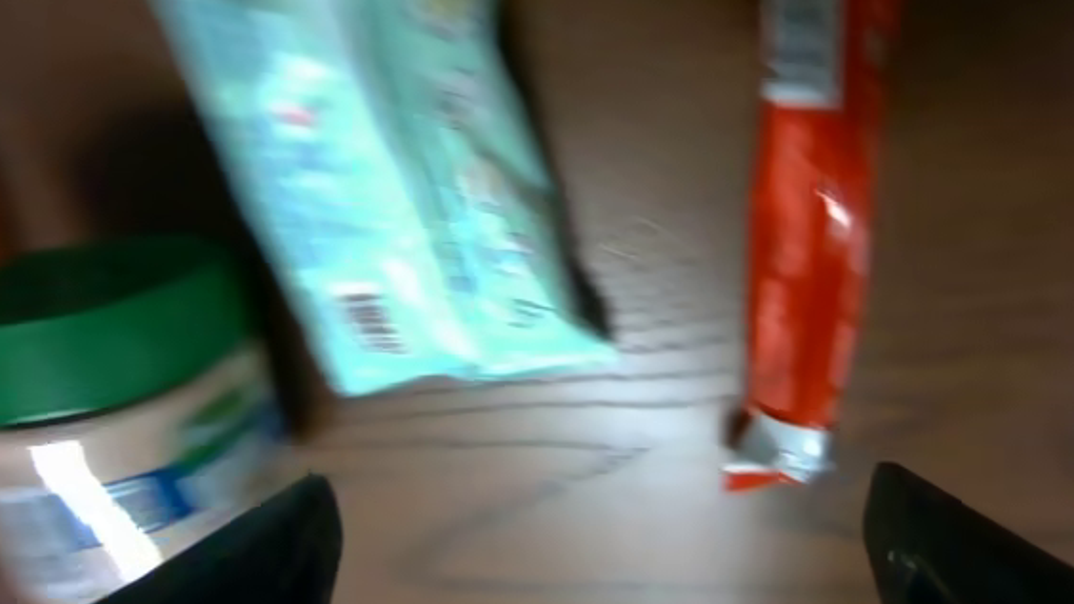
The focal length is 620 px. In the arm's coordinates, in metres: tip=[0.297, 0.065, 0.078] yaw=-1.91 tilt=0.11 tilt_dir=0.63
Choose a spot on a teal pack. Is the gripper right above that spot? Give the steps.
Teal pack: pixel (387, 206)
Where the gripper would land: (620, 309)
Offset right in the image ≈ -0.054 m
Offset up in the image ≈ 0.035 m
Image right, in the arm's axes = (cos(yaw), sin(yaw)) = (cos(-1.91), sin(-1.91)) = (-0.333, -0.943)
Image up, in the arm's axes = (-sin(yaw), cos(yaw)) = (0.943, -0.333)
Move = offset right · image right + offset up · image up = -0.054 · (-0.333, -0.943) + 0.035 · (0.943, -0.333) = (0.051, 0.039) m
Target = tip + move = (0.297, 0.065) + (0.051, 0.039) = (0.348, 0.104) m
Distance to move = √(0.051² + 0.039²) = 0.064 m
Lined up (within 0.02 m)? 0.064 ≥ 0.02, so no
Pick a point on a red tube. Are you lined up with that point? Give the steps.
Red tube: pixel (810, 206)
Where the gripper would land: (620, 309)
Offset right in the image ≈ 0.046 m
Offset up in the image ≈ 0.034 m
Image right, in the arm's axes = (cos(yaw), sin(yaw)) = (cos(-1.91), sin(-1.91)) = (-0.333, -0.943)
Image up, in the arm's axes = (-sin(yaw), cos(yaw)) = (0.943, -0.333)
Move = offset right · image right + offset up · image up = 0.046 · (-0.333, -0.943) + 0.034 · (0.943, -0.333) = (0.017, -0.055) m
Target = tip + move = (0.297, 0.065) + (0.017, -0.055) = (0.314, 0.010) m
Distance to move = √(0.017² + (-0.055)²) = 0.058 m
Lined up (within 0.02 m)? 0.058 ≥ 0.02, so no
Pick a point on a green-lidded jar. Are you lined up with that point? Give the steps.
Green-lidded jar: pixel (101, 397)
Where the gripper would land: (620, 309)
Offset right in the image ≈ -0.110 m
Offset up in the image ≈ -0.002 m
Image right, in the arm's axes = (cos(yaw), sin(yaw)) = (cos(-1.91), sin(-1.91)) = (-0.333, -0.943)
Image up, in the arm's axes = (-sin(yaw), cos(yaw)) = (0.943, -0.333)
Move = offset right · image right + offset up · image up = -0.110 · (-0.333, -0.943) + (-0.002) · (0.943, -0.333) = (0.035, 0.104) m
Target = tip + move = (0.297, 0.065) + (0.035, 0.104) = (0.332, 0.169) m
Distance to move = √(0.035² + 0.104²) = 0.110 m
Lined up (within 0.02 m)? 0.110 ≥ 0.02, so no
